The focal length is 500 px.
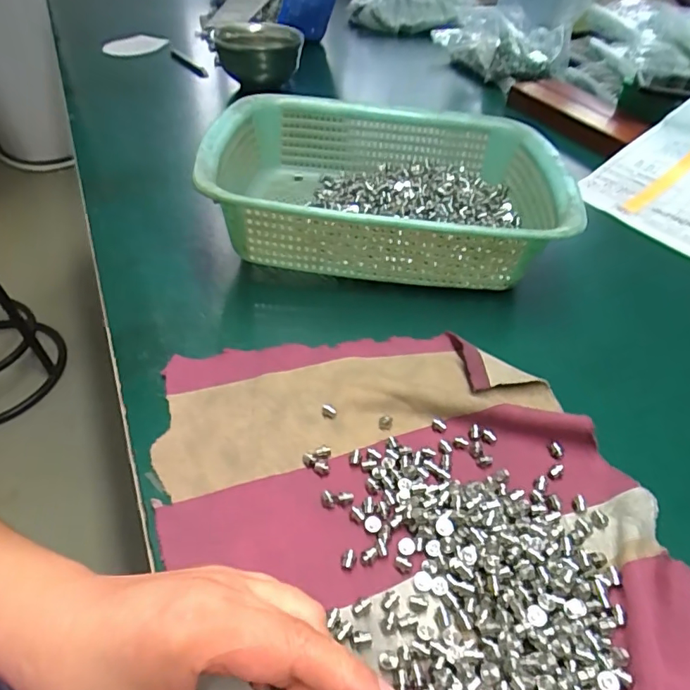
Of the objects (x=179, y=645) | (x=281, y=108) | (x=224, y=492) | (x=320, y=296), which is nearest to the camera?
(x=179, y=645)

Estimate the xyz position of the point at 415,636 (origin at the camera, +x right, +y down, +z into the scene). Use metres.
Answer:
(0.032, 0.133, 0.229)

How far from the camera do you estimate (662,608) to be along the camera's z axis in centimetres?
24.1

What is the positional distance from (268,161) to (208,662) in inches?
17.95

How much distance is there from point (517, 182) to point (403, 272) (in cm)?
15.8

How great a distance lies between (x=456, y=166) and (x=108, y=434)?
210.4 centimetres

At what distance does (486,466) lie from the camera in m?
0.296

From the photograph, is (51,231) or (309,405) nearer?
(309,405)

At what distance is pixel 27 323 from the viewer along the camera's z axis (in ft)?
4.873

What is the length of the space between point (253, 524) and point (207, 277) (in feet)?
0.772

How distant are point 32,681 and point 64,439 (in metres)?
2.254

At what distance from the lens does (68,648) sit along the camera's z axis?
18.4 cm

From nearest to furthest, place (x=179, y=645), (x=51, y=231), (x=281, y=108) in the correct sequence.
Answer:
1. (x=179, y=645)
2. (x=281, y=108)
3. (x=51, y=231)

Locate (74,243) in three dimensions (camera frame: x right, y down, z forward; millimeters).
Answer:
(-1165, -438, 2172)

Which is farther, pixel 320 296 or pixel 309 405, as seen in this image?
pixel 320 296

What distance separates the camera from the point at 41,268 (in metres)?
2.220

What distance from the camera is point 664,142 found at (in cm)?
51.8

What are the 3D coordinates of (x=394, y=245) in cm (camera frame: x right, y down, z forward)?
(3.6, -7.2, 36.7)

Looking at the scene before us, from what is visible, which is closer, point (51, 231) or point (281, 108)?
point (281, 108)

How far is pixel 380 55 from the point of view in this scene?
0.881 meters

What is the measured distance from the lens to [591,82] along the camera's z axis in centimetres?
66.8

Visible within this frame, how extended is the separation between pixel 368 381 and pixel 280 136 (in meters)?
0.299

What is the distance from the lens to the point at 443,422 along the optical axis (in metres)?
0.313
